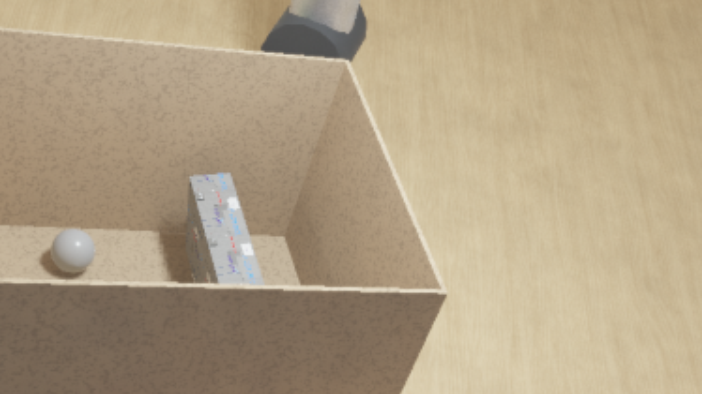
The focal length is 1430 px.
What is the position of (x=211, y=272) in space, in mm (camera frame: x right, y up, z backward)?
(-123, -67, -1258)

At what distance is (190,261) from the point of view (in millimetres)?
1362

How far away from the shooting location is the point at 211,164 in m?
1.350

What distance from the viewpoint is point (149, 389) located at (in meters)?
1.088

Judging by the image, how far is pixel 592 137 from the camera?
1757mm

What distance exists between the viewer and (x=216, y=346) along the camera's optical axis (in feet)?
3.526

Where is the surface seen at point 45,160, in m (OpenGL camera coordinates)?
(-0.274, 0.033, -1.296)

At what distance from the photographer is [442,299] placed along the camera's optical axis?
1.106 m

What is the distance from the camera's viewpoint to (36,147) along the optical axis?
1.283m

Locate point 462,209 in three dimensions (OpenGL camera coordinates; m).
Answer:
(0.122, -0.013, -1.568)

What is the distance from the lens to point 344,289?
107.1 cm

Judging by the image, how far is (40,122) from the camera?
1266 mm
